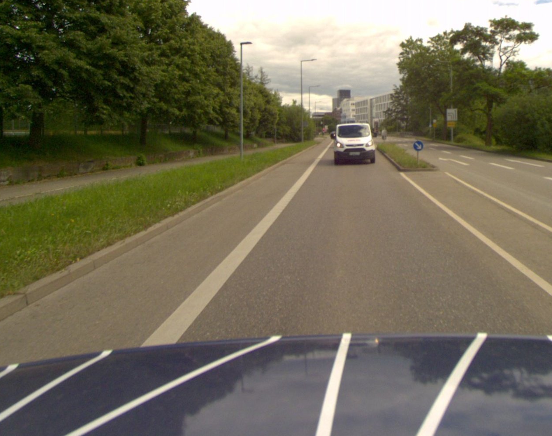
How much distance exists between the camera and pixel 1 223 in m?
7.86

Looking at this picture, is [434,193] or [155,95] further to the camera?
[155,95]

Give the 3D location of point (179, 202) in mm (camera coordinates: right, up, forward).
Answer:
(-2077, 403, 9751)

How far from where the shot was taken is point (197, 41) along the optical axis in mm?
24964

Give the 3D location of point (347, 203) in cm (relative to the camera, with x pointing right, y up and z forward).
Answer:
(163, 30, 881)

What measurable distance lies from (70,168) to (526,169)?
19.6m

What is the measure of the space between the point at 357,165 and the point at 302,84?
3227 cm

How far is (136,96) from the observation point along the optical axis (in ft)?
64.4

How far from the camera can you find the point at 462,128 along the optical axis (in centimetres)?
6115

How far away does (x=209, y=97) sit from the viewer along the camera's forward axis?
27.6 meters

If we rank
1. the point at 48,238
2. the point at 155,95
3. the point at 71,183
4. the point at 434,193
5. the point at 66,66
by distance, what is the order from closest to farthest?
the point at 48,238
the point at 434,193
the point at 66,66
the point at 71,183
the point at 155,95

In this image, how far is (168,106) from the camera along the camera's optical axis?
25.2 m

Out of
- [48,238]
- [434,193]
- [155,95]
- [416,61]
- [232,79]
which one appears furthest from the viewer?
[416,61]

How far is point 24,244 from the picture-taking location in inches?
248

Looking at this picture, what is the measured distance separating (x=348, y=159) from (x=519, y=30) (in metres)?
25.9

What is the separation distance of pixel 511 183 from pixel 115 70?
16843 mm

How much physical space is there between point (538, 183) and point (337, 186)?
6031 millimetres

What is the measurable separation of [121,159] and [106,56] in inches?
298

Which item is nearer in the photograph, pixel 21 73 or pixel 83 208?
pixel 83 208

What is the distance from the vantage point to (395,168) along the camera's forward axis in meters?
15.3

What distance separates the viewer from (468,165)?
1623cm

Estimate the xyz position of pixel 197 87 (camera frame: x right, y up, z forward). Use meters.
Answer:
(-5.02, 8.62, 26.57)

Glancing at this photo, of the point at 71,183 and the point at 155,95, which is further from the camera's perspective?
the point at 155,95
